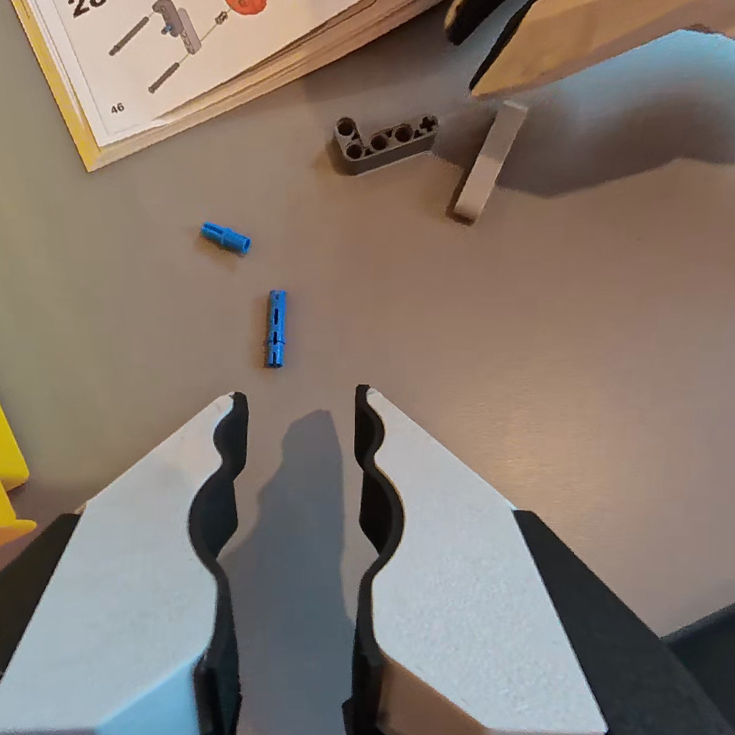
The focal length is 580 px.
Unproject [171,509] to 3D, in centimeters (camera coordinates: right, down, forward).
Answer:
(-3.3, 2.4, 9.0)

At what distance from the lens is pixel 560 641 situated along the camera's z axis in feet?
0.234

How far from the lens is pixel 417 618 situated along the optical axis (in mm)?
73

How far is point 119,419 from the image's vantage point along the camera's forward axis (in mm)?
172

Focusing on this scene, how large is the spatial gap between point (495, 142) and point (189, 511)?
6.17 inches

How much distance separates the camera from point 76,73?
0.194 metres

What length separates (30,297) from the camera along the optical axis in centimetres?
17.9

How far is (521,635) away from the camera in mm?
72

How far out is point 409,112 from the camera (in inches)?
8.07

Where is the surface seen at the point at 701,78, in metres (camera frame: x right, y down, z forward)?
(0.106, -0.090, 0.216)

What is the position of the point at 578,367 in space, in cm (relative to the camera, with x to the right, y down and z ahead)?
(6.4, 0.2, 19.0)

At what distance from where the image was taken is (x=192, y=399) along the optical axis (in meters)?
0.176

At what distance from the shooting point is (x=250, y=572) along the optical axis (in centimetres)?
16.5
